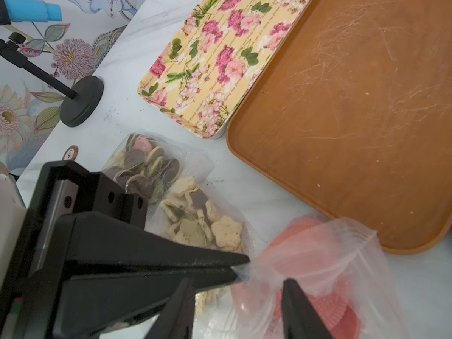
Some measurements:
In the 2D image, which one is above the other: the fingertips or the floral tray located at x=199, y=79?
The floral tray located at x=199, y=79
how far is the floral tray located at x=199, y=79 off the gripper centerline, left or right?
Left: 2.4 in
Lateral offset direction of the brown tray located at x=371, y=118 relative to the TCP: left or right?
Right
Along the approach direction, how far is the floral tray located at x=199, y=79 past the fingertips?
12.9 in
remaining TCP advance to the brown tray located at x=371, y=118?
6.7 in
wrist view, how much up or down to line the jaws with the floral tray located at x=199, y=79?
Up: 0.3 in
